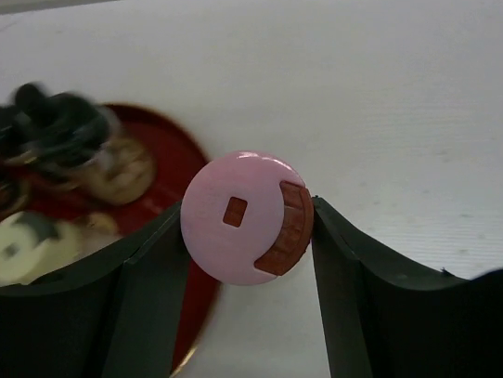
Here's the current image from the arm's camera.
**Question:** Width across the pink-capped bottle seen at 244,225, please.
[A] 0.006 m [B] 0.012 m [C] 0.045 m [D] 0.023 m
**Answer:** C

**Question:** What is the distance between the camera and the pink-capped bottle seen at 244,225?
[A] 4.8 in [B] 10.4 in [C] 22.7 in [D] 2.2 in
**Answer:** A

